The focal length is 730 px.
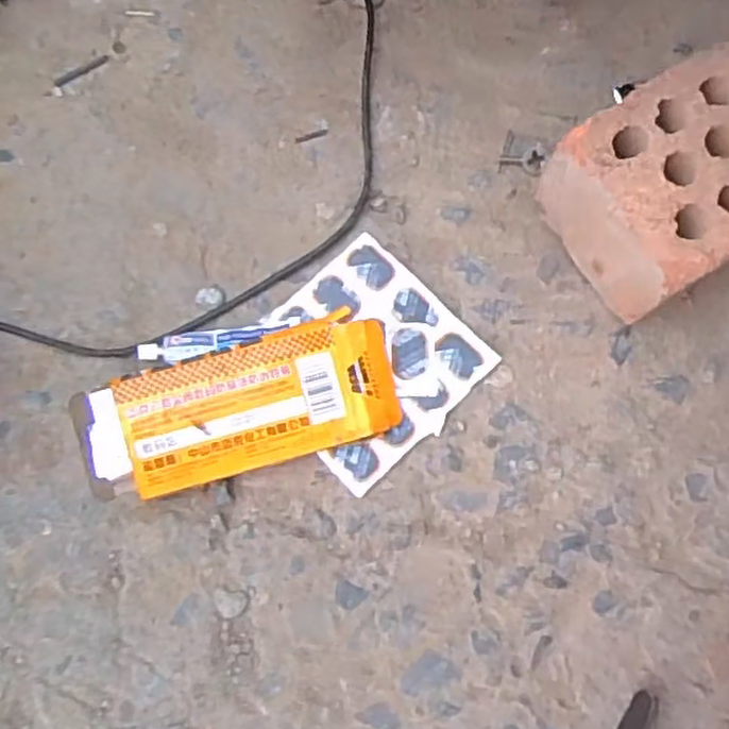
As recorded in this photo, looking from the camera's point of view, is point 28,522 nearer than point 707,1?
Yes

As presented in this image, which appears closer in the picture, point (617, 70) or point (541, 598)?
point (541, 598)

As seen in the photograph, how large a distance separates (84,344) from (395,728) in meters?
0.31

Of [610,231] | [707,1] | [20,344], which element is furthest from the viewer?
[707,1]

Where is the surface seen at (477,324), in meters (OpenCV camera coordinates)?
(0.074, -0.026, 0.479)

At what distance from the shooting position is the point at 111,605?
44.5 cm

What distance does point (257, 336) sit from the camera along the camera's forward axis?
1.475 feet

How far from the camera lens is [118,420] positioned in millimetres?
434

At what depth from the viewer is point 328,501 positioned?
1.510ft

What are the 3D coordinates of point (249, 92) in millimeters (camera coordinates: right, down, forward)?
(-81, -190, 513)

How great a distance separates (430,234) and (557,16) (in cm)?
19.1

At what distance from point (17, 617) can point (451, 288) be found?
0.34 m

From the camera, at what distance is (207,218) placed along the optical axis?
19.53 inches

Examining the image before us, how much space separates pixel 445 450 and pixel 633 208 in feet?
0.59

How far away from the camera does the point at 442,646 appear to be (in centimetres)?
44.2

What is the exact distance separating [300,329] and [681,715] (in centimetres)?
32.2

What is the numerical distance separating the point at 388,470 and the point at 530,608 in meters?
0.12

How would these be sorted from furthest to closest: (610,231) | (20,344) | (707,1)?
(707,1) > (20,344) > (610,231)

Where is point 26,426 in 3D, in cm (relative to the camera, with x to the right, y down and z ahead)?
(-21.6, 4.0, 46.7)

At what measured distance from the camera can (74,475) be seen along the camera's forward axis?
46.1 centimetres

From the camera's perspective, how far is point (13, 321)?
1.570 feet

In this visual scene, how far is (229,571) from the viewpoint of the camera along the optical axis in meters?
0.45
